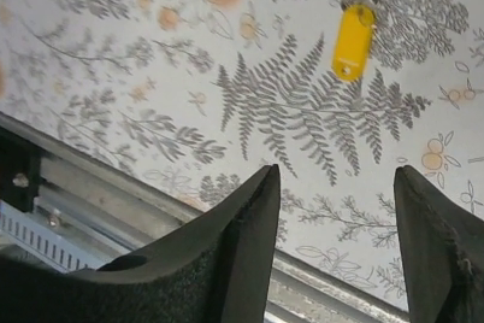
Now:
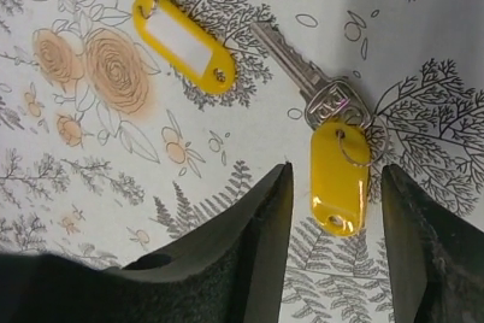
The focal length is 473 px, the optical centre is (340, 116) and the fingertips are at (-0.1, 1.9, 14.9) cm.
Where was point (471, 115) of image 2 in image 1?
[431, 2]
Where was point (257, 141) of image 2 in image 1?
[305, 21]
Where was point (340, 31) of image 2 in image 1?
out of view
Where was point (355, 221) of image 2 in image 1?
[358, 70]
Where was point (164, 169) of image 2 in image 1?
[234, 43]
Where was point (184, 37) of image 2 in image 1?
out of view
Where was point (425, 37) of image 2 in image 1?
out of view
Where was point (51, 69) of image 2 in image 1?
out of view
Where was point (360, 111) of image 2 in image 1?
out of view
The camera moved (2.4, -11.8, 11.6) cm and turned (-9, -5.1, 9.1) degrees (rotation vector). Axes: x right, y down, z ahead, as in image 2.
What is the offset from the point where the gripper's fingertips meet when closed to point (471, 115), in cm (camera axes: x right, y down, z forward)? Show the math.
Match in image 1: (431, 2)
Lens distortion: small
Without the rotation = (431, 2) rotated by (9, 5.1, -9.1) degrees = (455, -101)
Disparity in y = -101 - 115 = -216 px
Pixels from centre = -101 - 116 = -217 px
Depth = (focal length * move down - pixels from centre * move ahead) / disparity = (473 * (-11.8) - (-217) * 11.6) / (-216) = (-5581.4 - (-2517.2)) / (-216) = -3064.2 / (-216) = 14.2 cm
Right of the camera = (x - centre x) * depth / focal length = (471 - 340) * 14.2 / 473 = 3.9 cm
Down from the camera = (y - centre y) * depth / focal length = (115 - 116) * 14.2 / 473 = 0.0 cm
From the fingertips = (right, down, depth) - fingertips = (3.9, 0.0, 14.2) - (-0.1, 1.9, 14.9) = (4.0, -1.9, -0.7) cm
Would closing now pinch that exact spot? maybe
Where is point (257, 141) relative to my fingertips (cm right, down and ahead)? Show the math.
Match in image 1: (305, 21)
Lens distortion: small
Without the rotation = (305, 21) rotated by (9, 5.1, -9.1) degrees = (325, -55)
Disparity in y = -55 - 141 = -196 px
Pixels from centre = -55 - 116 = -171 px
Depth = (focal length * move down - pixels from centre * move ahead) / disparity = (473 * (-11.8) - (-171) * 11.6) / (-196) = (-5581.4 - (-1983.6)) / (-196) = -3597.8 / (-196) = 18.4 cm
Right of the camera = (x - centre x) * depth / focal length = (257 - 340) * 18.4 / 473 = -3.2 cm
Down from the camera = (y - centre y) * depth / focal length = (141 - 116) * 18.4 / 473 = 1.0 cm
From the fingertips = (right, down, depth) - fingertips = (-3.2, 1.0, 18.4) - (-0.1, 1.9, 14.9) = (-3.1, -0.9, 3.5) cm
Would closing now pinch that exact spot? no
